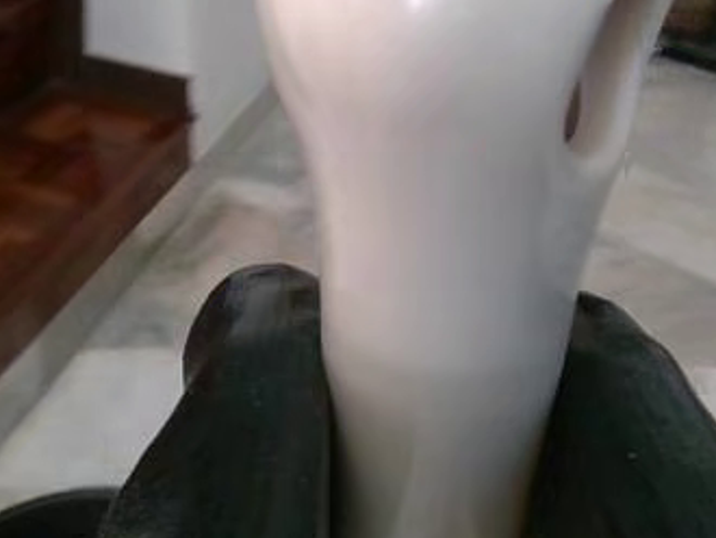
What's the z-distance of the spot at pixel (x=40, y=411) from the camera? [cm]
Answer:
104.6 centimetres
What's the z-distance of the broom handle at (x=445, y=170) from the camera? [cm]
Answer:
5.9 centimetres
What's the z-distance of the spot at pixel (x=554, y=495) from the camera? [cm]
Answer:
7.4 centimetres
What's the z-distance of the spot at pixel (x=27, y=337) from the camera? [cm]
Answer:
100.3 centimetres
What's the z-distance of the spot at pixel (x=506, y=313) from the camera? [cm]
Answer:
6.6 centimetres
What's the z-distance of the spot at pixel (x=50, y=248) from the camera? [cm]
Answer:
102.9 centimetres
